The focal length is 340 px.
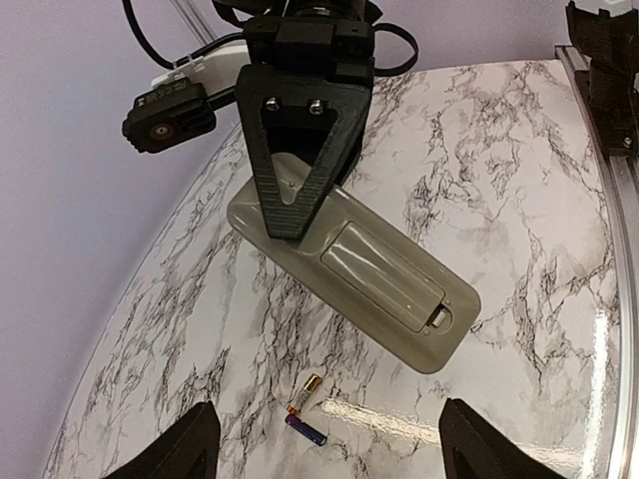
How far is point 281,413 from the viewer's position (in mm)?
290

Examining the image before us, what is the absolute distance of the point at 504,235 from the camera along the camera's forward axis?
0.30m

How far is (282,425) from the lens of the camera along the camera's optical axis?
0.28 meters

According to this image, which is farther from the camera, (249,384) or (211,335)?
(211,335)

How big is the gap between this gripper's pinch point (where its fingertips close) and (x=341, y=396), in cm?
19.9

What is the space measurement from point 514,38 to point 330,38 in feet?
1.81

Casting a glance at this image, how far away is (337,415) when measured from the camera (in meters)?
0.27

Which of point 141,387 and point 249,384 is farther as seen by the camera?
point 141,387

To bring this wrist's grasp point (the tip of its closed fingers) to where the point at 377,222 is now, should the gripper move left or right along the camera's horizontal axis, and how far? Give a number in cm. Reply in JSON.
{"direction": "right", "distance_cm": 2.3}

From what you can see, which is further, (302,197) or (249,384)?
(249,384)

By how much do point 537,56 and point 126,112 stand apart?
2.630ft

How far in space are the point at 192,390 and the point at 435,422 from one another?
27.2cm

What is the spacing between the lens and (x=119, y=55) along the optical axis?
20.56 inches

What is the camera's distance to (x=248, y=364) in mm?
340

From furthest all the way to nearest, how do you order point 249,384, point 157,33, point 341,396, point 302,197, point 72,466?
point 157,33, point 72,466, point 249,384, point 341,396, point 302,197

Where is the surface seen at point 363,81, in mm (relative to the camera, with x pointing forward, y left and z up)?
(146, -18, 78)

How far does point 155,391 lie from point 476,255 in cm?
41.3

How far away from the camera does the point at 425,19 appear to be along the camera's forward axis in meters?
0.51

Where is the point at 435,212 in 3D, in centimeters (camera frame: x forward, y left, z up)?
(35.2, -11.9, 3.7)

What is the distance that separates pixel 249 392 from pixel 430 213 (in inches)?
10.67

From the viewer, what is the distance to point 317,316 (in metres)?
0.34

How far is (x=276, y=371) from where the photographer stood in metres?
0.32

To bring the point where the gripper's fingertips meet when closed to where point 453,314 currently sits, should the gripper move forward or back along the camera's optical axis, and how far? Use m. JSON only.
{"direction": "forward", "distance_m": 0.052}

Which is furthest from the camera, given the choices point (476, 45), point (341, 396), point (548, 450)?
point (476, 45)

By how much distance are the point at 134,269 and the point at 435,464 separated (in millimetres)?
609

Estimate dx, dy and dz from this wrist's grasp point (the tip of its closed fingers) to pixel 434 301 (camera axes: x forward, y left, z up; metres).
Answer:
(0.053, -0.048, 0.028)

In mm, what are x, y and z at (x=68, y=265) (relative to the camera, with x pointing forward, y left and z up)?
(484, 462, -35)
